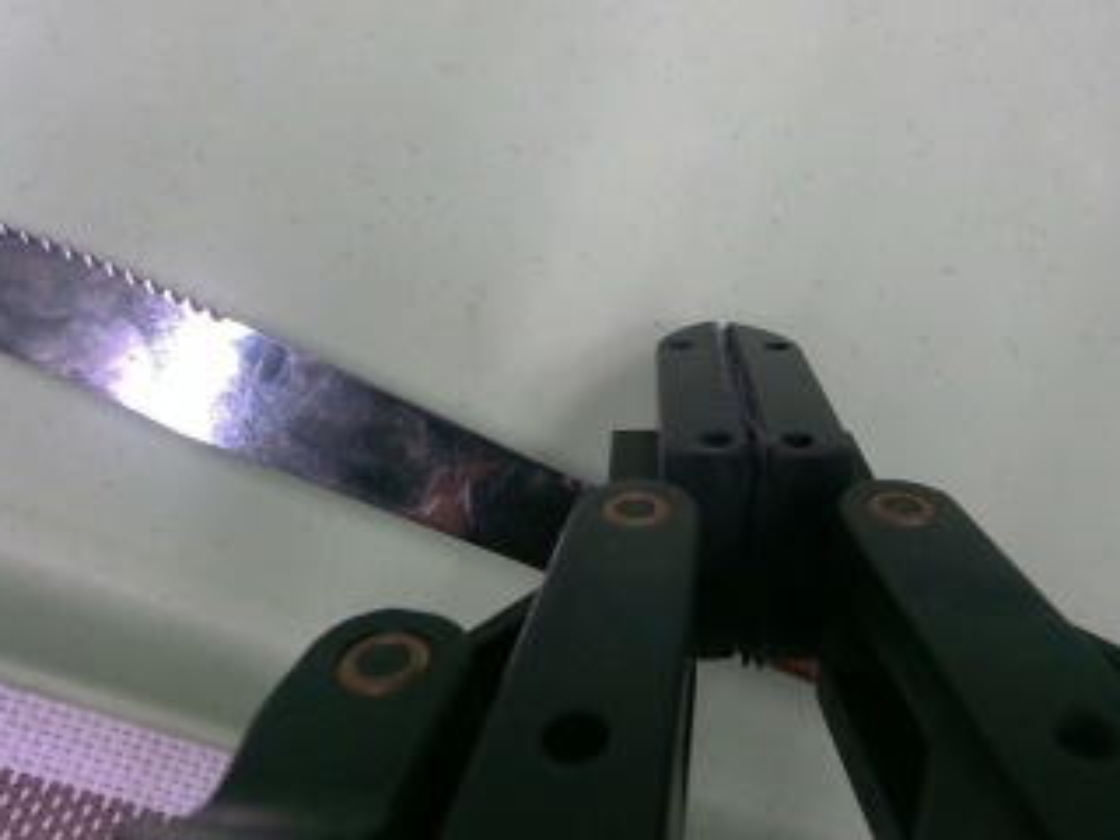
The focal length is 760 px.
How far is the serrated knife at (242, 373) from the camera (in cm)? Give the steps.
Actual size ≈ 1.5 cm
Endpoints: (212, 442), (260, 333)
Size in the image = √((260 − 212)² + (442 − 333)²) = 119 px
Depth = focal length × actual size ÷ size in the image = 760 × 1.5 ÷ 119 = 9.6 cm
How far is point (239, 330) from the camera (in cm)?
9.6
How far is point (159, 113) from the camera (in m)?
0.094
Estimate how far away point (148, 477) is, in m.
0.095
